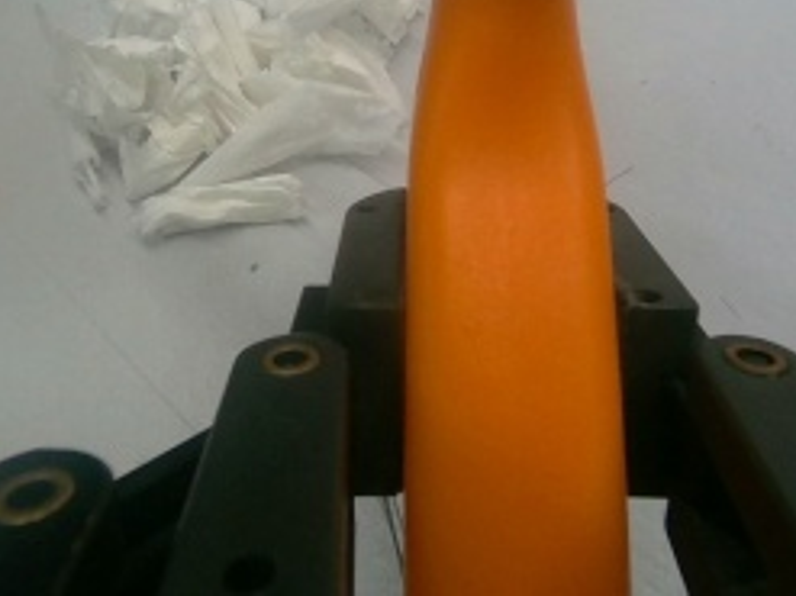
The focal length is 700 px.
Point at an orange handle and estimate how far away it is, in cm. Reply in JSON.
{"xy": [517, 507], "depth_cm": 6.7}
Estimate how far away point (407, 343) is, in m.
0.08
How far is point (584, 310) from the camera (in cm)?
7.5
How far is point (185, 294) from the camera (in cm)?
21.4
